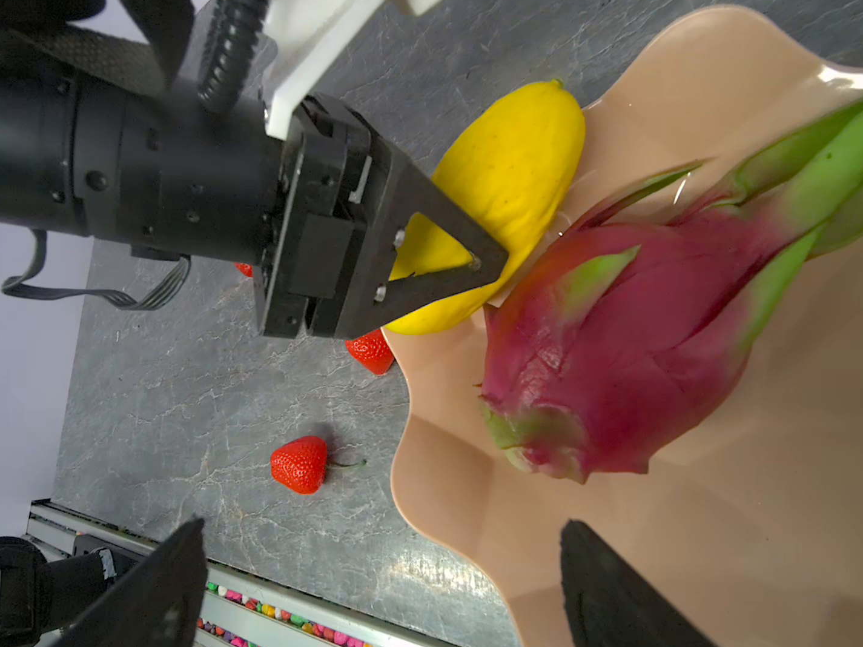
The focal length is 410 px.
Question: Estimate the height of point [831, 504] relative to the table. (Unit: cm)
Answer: It's 2.0 centimetres up.

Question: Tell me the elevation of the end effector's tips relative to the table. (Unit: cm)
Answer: The tips are 16.2 centimetres up.

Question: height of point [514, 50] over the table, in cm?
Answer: It's 0.0 centimetres up.

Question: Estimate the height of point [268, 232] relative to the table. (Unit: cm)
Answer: Its height is 16.6 centimetres.

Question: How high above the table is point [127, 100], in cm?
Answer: Its height is 20.8 centimetres.

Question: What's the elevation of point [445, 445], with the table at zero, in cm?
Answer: Its height is 4.6 centimetres.

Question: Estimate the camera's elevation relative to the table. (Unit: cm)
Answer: It's 24.5 centimetres up.

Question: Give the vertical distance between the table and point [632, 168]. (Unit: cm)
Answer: Its height is 3.3 centimetres.

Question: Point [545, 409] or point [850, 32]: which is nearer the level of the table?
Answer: Point [850, 32] is lower.

